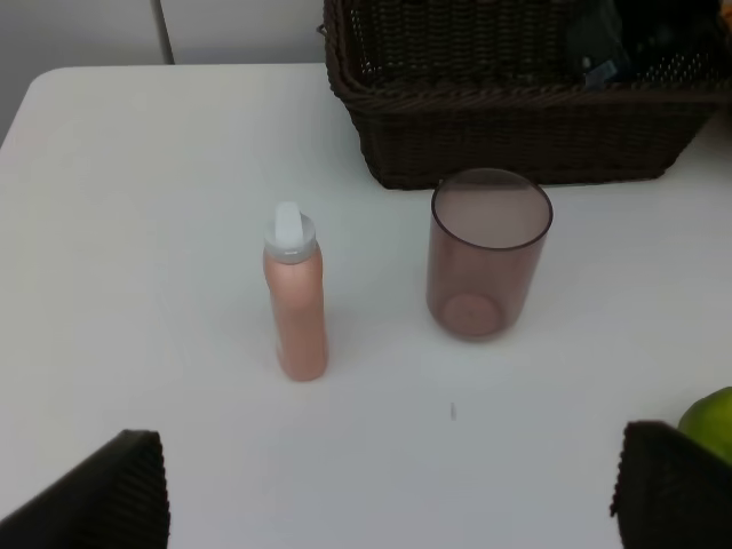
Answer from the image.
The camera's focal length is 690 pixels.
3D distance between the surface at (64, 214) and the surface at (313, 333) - 25.1cm
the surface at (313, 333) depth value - 40.9cm
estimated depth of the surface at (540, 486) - 39.5cm
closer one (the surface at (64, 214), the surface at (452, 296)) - the surface at (452, 296)
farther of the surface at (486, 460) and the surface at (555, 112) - the surface at (555, 112)
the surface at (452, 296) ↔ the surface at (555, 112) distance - 15.6cm
